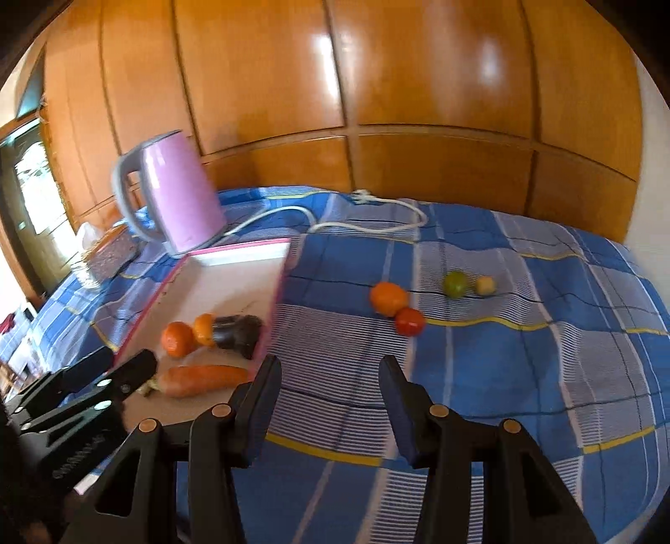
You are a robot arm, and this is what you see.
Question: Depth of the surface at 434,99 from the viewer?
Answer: 34.6 cm

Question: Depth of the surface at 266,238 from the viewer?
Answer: 42.2 cm

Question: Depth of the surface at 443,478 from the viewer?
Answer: 4.4 cm

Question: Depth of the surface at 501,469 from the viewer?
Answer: 4.6 cm

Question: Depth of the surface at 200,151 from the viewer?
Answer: 53.0 cm

